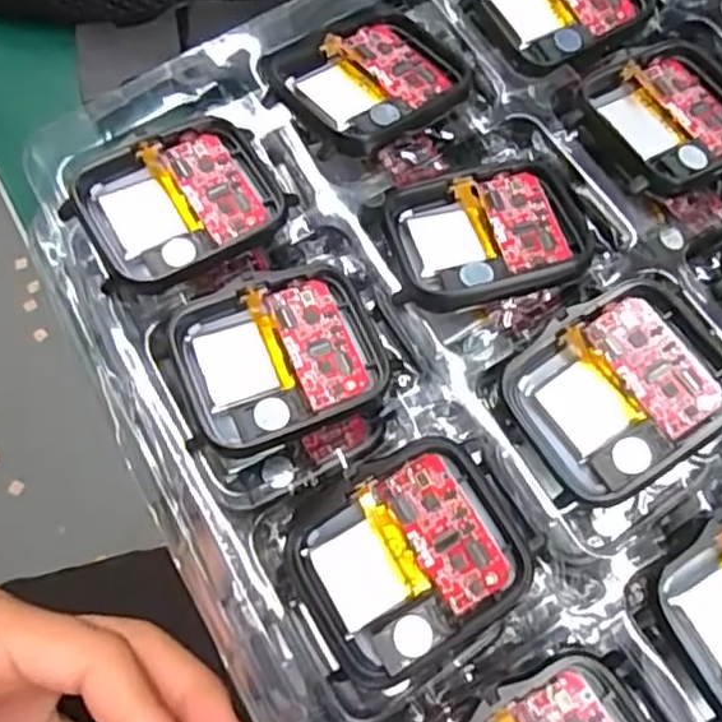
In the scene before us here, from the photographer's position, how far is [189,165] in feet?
0.610

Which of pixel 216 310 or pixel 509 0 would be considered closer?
pixel 216 310

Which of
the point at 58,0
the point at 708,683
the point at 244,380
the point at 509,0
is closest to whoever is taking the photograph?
the point at 708,683

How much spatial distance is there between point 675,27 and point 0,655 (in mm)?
251

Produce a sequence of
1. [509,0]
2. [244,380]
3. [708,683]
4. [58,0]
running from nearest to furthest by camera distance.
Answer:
[708,683]
[244,380]
[509,0]
[58,0]

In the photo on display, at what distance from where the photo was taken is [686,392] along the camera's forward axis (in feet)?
0.506

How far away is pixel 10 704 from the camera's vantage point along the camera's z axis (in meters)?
0.248

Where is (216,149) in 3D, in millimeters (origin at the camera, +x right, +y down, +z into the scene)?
(-36, -53, 189)

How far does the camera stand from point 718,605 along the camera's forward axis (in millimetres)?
149

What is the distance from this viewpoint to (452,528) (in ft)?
0.506

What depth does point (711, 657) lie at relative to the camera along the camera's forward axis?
146 mm

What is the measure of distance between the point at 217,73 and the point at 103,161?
0.120ft

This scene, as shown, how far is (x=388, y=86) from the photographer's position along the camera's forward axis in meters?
0.188

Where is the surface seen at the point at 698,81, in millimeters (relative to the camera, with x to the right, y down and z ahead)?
(87, -72, 188)

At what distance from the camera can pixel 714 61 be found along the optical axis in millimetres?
188

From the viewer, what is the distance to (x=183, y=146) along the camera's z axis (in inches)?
7.35

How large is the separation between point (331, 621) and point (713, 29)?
17.3 centimetres

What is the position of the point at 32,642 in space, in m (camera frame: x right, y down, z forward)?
(-0.092, 0.079, 0.225)

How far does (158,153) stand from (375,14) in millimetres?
68

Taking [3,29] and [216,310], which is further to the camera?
[3,29]
